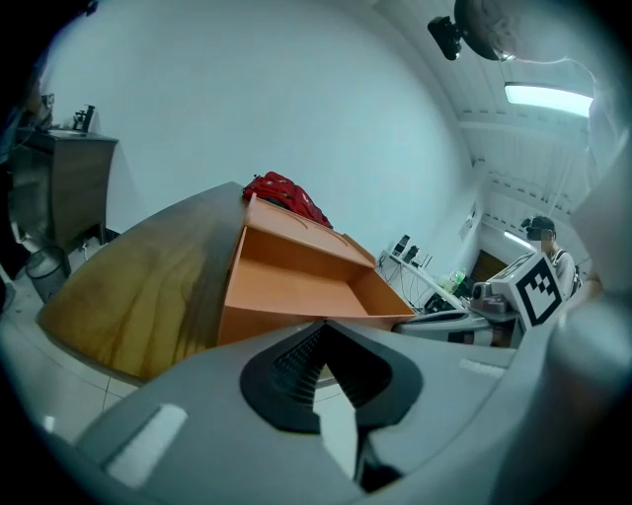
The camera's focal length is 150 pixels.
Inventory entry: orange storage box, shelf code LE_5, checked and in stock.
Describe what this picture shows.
A fisheye view past a gripper shows an open orange box and a red item on a wooden table in a white-walled room, with a person in a cap in the background.

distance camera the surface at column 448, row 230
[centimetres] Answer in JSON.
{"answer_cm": 180.2}

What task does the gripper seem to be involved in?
Handling an orange box

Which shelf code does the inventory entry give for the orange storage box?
The shelf code given is LE_5.

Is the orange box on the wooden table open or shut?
Open

